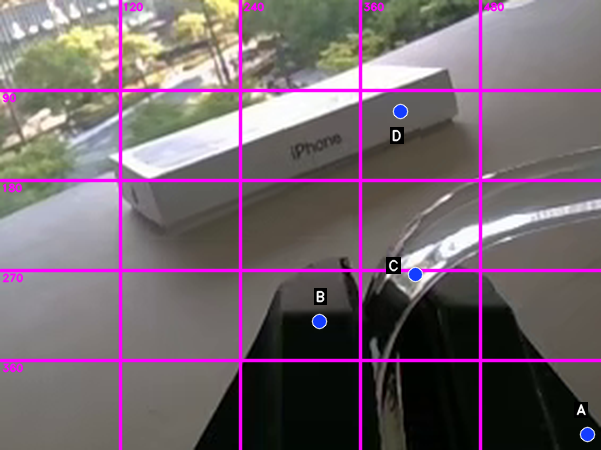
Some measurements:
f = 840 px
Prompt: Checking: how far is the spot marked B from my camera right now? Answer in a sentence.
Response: The camera is 3.1 in from the spot marked B.

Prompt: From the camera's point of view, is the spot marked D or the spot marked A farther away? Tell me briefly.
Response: the spot marked D

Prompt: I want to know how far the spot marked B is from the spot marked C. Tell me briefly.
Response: Close to 0.5 in.

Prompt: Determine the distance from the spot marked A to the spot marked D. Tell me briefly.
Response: Approximately 14.9 in.

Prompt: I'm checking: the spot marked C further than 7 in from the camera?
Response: no

